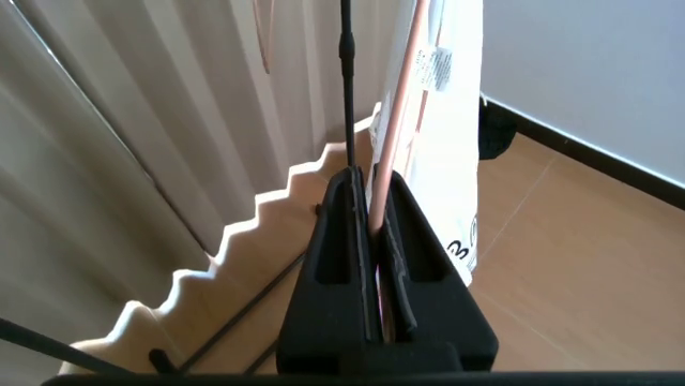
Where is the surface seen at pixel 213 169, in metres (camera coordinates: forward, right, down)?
(1.182, -0.438, -0.084)

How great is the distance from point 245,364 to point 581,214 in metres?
1.400

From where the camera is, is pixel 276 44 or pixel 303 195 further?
pixel 303 195

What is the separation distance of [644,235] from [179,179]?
1.703m

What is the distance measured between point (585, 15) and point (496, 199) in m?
0.750

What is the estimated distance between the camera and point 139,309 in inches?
50.07

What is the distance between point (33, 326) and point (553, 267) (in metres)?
1.695

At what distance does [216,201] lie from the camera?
128.0 cm

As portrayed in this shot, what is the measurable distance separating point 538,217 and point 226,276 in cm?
126.8

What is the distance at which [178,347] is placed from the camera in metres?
1.175

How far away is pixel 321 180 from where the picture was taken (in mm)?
1593

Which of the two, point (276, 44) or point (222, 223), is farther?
point (222, 223)

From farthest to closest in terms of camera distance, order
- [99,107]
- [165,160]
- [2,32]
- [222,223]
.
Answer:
[222,223]
[165,160]
[99,107]
[2,32]

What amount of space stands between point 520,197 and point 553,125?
0.414 meters

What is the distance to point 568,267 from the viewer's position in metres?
1.265

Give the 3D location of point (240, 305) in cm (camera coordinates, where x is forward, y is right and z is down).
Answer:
(126.0, -37.0, 40.2)

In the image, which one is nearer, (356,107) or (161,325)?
(161,325)

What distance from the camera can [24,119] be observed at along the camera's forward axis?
0.720 m

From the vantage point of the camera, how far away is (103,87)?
0.791 m

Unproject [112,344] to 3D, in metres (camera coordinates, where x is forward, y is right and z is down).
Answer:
(1.193, -0.799, 0.523)

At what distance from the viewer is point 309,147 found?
1529mm

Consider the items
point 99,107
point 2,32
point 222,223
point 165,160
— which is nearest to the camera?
point 2,32

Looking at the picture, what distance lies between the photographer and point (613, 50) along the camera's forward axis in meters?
1.262
